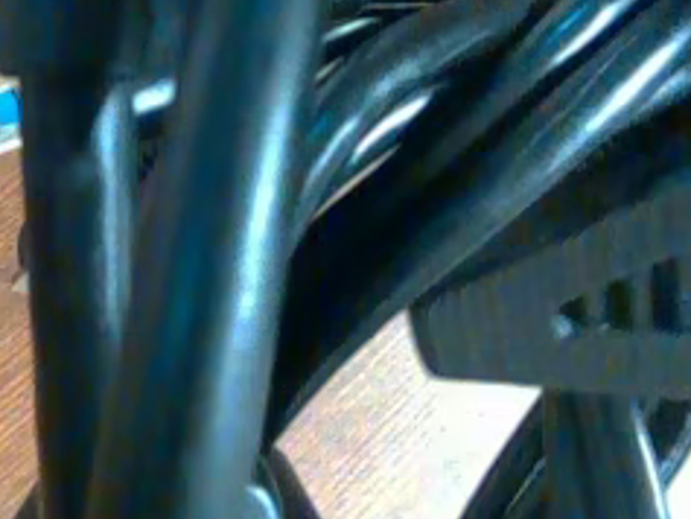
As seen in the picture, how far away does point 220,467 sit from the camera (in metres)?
0.06

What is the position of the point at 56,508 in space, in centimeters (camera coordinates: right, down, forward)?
(-2.2, 1.9, 7.1)

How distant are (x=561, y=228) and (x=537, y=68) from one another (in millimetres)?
17

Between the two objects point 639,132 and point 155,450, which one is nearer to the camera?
point 155,450

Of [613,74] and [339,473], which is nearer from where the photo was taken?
[613,74]

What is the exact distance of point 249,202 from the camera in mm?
61

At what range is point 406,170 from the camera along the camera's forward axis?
0.339 feet

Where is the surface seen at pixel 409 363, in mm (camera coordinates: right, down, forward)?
(19, 33, 318)

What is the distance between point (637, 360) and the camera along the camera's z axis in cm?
11.3

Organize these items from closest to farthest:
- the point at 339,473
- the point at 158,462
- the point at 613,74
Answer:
the point at 158,462
the point at 613,74
the point at 339,473

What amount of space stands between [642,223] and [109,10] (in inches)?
2.30

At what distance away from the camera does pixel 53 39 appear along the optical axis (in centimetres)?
6.8

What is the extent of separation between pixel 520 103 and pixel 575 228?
0.01 metres

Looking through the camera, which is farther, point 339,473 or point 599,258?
point 339,473

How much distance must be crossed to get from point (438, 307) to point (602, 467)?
1.41 inches

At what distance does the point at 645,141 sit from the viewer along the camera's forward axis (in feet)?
0.33

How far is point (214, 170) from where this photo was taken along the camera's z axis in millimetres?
61

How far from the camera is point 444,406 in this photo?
12.63 inches

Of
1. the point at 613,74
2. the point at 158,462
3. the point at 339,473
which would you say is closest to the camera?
the point at 158,462

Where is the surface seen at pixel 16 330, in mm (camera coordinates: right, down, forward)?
(-97, 21, 271)

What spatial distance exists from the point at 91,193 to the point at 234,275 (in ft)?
0.06

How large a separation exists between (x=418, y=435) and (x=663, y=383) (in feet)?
0.67

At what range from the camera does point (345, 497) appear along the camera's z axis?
30.3 cm
